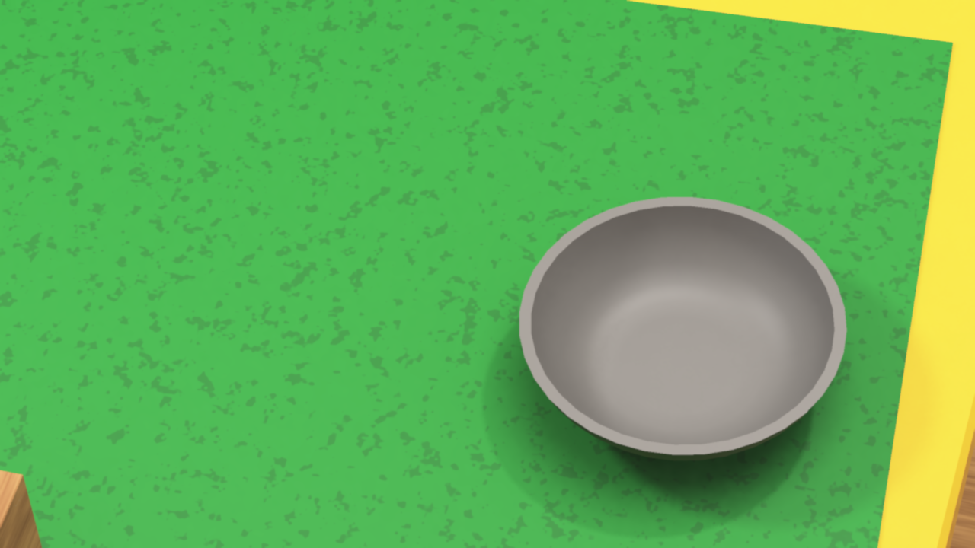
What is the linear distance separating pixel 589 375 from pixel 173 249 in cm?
12.0

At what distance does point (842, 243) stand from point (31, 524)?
0.742 ft

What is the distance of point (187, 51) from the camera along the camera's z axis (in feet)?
2.748

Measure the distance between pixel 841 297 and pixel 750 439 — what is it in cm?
5.0

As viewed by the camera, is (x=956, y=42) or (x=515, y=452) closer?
(x=515, y=452)

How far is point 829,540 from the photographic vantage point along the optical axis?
72.9cm

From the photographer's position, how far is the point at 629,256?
30.37 inches

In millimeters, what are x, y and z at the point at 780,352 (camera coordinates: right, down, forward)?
(75, 20, 758)

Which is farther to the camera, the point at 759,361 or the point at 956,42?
the point at 956,42

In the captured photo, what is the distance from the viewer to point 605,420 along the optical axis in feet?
2.443

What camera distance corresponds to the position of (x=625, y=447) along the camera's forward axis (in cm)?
72.3

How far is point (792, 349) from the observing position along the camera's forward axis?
2.480 ft

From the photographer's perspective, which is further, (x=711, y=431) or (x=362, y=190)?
(x=362, y=190)

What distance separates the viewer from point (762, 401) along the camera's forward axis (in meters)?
0.749

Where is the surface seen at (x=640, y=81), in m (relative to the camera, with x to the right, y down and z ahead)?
(0.042, -0.053, 0.825)

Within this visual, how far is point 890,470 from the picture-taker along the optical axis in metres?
0.742

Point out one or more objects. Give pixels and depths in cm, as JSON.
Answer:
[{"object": "bowl", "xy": [682, 327], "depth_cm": 76.6}]

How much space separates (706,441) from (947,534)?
6.3 centimetres
